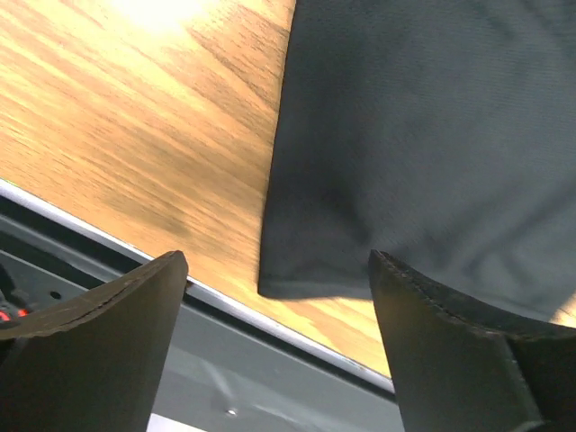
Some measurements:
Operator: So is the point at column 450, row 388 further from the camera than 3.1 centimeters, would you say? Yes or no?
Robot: Yes
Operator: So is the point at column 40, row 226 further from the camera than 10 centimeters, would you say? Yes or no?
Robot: Yes
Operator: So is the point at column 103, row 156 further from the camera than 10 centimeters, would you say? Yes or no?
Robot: Yes
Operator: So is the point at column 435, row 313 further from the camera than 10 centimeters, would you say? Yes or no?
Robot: No
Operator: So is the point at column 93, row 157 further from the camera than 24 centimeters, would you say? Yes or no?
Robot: No
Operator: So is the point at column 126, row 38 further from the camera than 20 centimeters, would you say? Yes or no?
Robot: No
